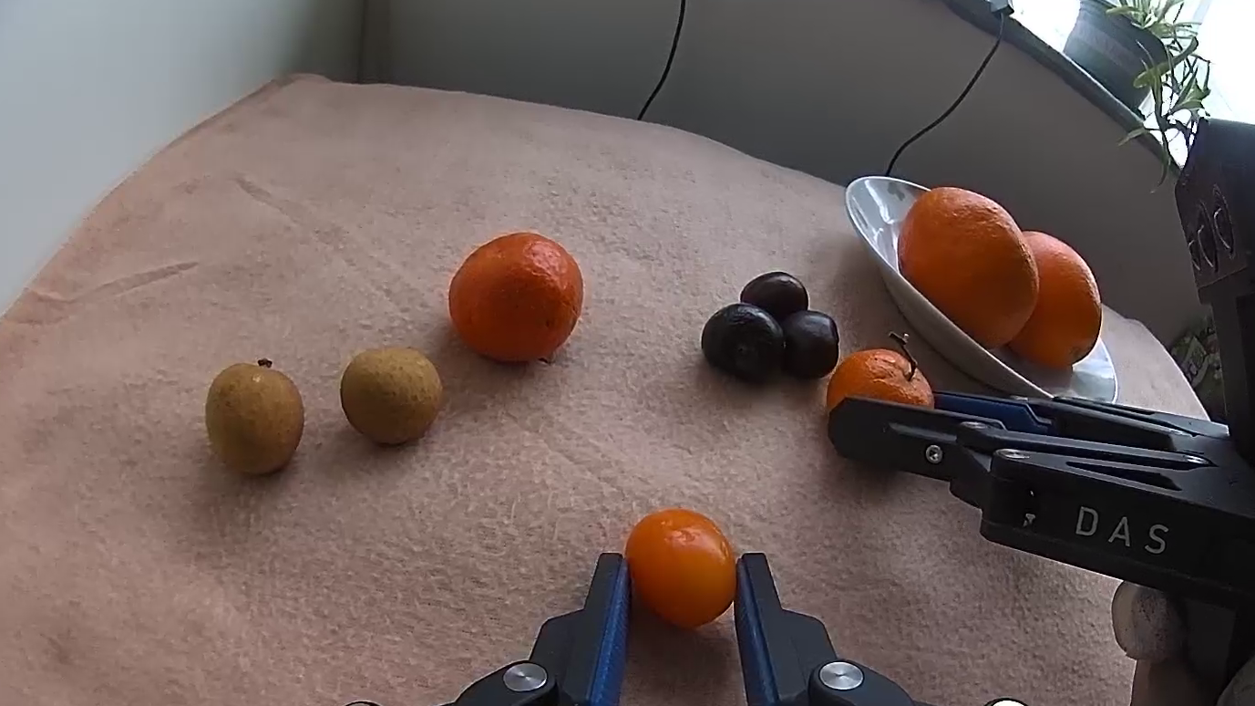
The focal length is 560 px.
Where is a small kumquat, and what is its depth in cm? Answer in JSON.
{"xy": [681, 565], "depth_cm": 11.2}
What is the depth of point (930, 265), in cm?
20.8
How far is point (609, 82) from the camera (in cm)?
40.2
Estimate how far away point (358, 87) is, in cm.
25.8
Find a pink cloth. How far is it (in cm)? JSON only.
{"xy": [330, 203], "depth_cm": 18.3}
